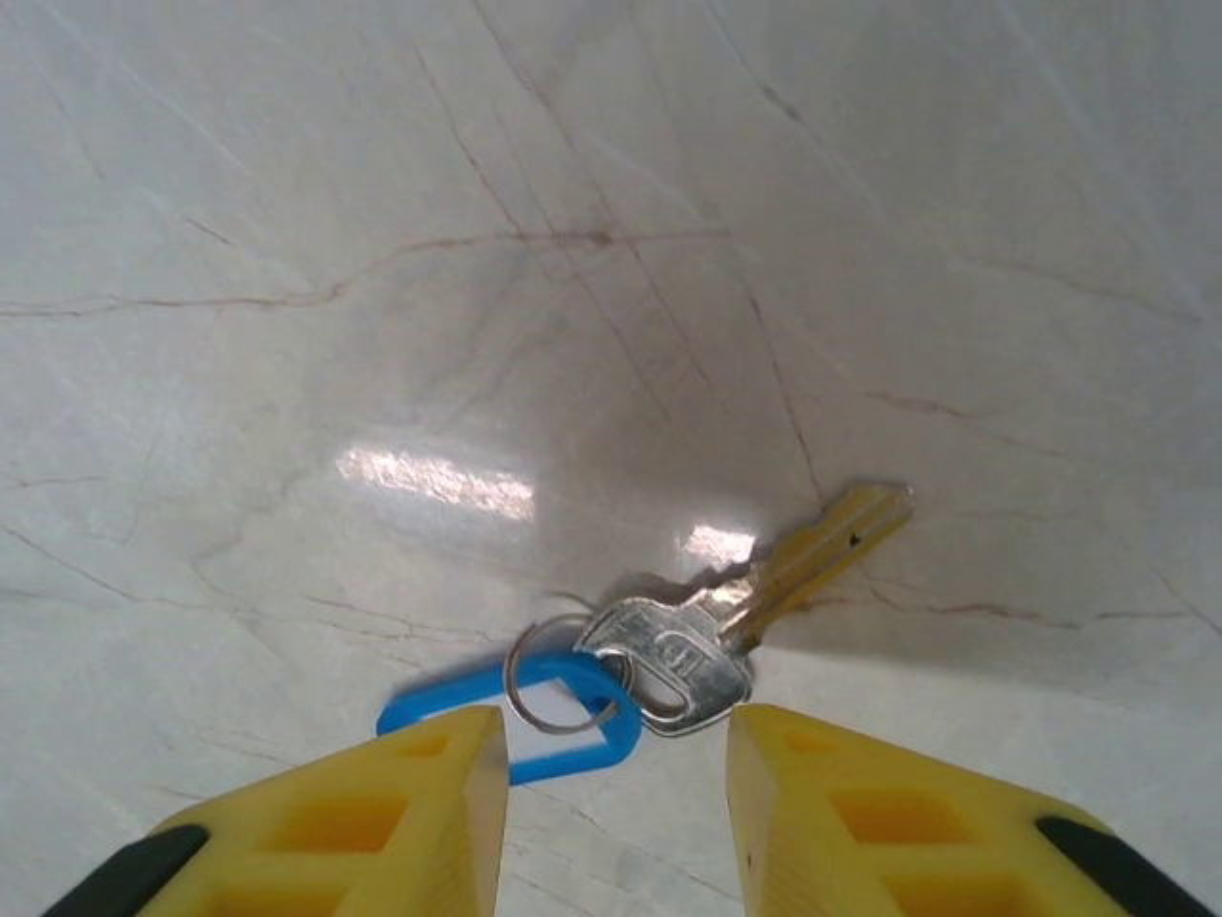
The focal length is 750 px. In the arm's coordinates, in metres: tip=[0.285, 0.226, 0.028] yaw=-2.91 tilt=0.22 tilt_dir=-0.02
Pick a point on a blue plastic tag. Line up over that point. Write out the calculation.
Blue plastic tag: pixel (566, 686)
Spot straight below the gripper: (638, 658)
Error right in the picture: about -0.012 m
Error up in the picture: about -0.007 m
Picture right, in the arm's axes = (cos(yaw), sin(yaw)) = (cos(-2.91), sin(-2.91)) = (-0.973, -0.230)
Picture up, in the arm's axes = (-sin(yaw), cos(yaw)) = (0.230, -0.973)
Move = error right * picture right + error up * picture up = -0.012 * (-0.973, -0.230) + (-0.007) * (0.230, -0.973) = (0.010, 0.010) m
New position = tip + move = (0.285, 0.226) + (0.010, 0.010) = (0.295, 0.236) m
Distance to move = sqrt(0.010^2 + 0.010^2) = 0.014 m
Lined up before the move (within 0.02 m)? 0.014 < 0.02, so yes
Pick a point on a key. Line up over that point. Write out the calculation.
Key: pixel (694, 640)
Spot straight below the gripper: (638, 658)
Error right in the picture: about 0.007 m
Error up in the picture: about 0.004 m
Picture right, in the arm's axes = (cos(yaw), sin(yaw)) = (cos(-2.91), sin(-2.91)) = (-0.973, -0.230)
Picture up, in the arm's axes = (-sin(yaw), cos(yaw)) = (0.230, -0.973)
Move = error right * picture right + error up * picture up = 0.007 * (-0.973, -0.230) + 0.004 * (0.230, -0.973) = (-0.006, -0.006) m
New position = tip + move = (0.285, 0.226) + (-0.006, -0.006) = (0.279, 0.220) m
Distance to move = sqrt((-0.006)^2 + (-0.006)^2) = 0.008 m
Lined up before the move (within 0.02 m)? 0.008 < 0.02, so yes
